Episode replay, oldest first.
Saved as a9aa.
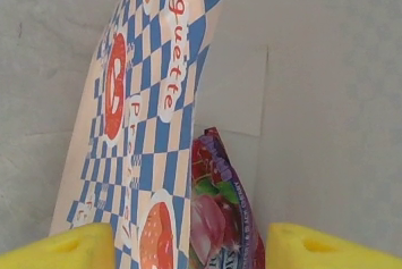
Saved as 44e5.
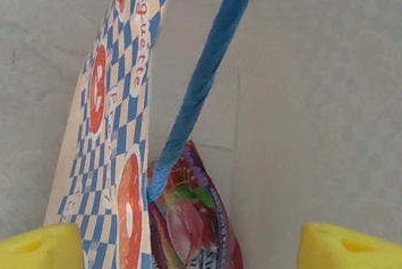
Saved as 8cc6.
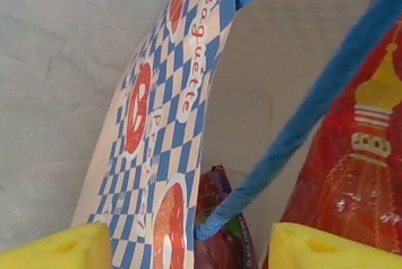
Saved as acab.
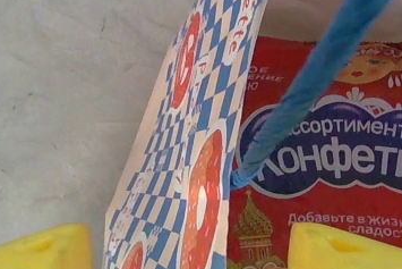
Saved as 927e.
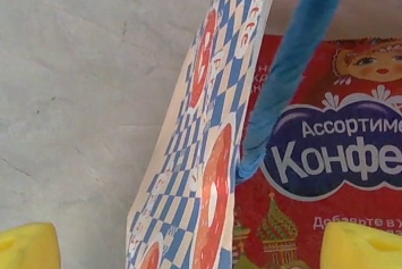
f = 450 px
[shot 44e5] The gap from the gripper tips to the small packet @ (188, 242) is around 28.6 centimetres.
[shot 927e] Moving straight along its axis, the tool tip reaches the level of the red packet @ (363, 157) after 15.0 centimetres.
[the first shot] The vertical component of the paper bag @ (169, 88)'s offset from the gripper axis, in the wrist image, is 1.0 centimetres up.
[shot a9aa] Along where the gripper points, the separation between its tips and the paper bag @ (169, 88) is 5.2 centimetres.
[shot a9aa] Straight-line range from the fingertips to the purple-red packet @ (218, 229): 25.7 centimetres.
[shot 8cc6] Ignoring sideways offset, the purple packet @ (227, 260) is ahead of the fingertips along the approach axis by 18.9 centimetres.
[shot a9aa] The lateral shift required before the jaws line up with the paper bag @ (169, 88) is 0.6 centimetres to the left.
